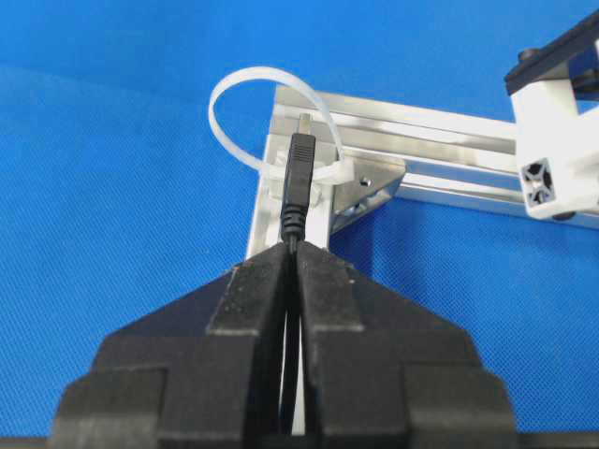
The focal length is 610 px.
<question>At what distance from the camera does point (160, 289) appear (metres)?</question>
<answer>About 0.234m.</answer>
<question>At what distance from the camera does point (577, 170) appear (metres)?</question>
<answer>About 0.128m.</answer>
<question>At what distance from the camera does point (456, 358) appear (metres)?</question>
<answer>About 0.082m.</answer>
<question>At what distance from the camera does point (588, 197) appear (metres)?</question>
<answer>About 0.129m.</answer>
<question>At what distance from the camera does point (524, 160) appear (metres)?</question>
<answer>About 0.141m.</answer>
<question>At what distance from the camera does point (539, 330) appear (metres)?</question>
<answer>About 0.240m.</answer>
